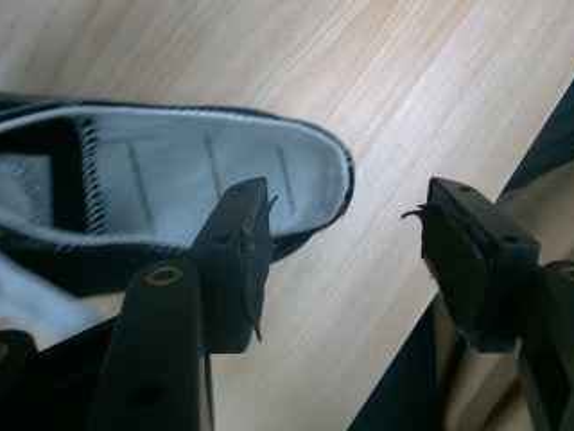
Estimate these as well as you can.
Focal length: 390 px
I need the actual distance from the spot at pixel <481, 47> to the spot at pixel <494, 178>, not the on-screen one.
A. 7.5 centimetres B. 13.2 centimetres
A. 7.5 centimetres
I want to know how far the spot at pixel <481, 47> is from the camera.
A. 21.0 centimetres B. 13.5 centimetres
A. 21.0 centimetres
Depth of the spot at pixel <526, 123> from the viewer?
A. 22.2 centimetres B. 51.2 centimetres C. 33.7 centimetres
A. 22.2 centimetres
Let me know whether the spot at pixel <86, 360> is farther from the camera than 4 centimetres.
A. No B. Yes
B. Yes
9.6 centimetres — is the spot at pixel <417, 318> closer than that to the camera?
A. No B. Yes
A. No
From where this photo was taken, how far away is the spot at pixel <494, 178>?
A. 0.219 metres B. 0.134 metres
A. 0.219 metres
